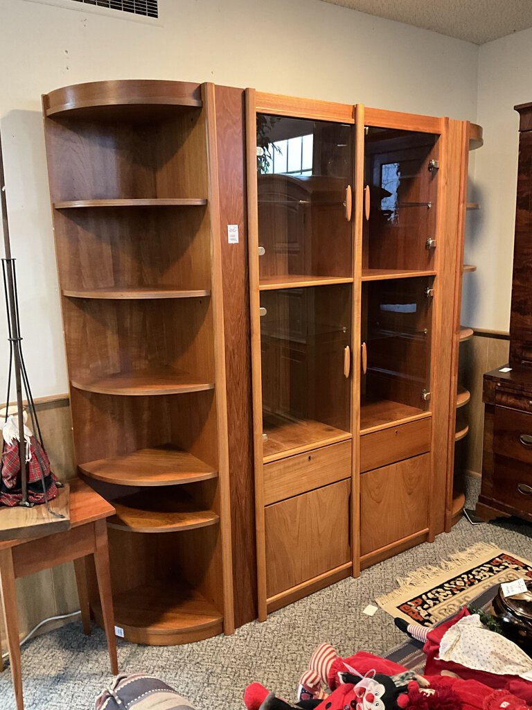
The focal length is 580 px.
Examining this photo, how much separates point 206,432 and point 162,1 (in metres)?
1.70

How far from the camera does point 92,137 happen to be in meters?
2.21

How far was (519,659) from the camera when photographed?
4.76 feet

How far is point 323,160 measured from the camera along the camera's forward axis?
2.40 metres

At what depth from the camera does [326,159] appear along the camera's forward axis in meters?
2.40

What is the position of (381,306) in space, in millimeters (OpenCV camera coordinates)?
(547, -232, 2771)

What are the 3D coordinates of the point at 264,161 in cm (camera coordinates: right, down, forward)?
(-1, -73, 220)

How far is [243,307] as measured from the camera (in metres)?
2.17

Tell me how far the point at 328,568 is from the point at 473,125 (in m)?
2.16

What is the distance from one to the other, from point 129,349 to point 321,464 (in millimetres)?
936

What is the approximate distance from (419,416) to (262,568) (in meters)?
1.05

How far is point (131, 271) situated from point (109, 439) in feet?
2.27

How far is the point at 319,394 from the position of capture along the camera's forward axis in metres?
2.63

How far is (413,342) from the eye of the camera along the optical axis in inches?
113

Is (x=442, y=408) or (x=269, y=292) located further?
(x=442, y=408)

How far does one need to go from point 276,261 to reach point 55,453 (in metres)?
1.18

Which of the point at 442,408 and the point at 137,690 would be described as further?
the point at 442,408

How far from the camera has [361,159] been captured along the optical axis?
7.75 feet

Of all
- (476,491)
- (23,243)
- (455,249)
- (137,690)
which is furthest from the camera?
(476,491)

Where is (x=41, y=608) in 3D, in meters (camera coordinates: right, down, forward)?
(-0.91, 1.02, 2.36)

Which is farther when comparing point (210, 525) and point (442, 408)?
point (442, 408)

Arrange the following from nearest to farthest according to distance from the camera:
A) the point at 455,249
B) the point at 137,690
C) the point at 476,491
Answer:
the point at 137,690 → the point at 455,249 → the point at 476,491

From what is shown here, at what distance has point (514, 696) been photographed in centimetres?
129
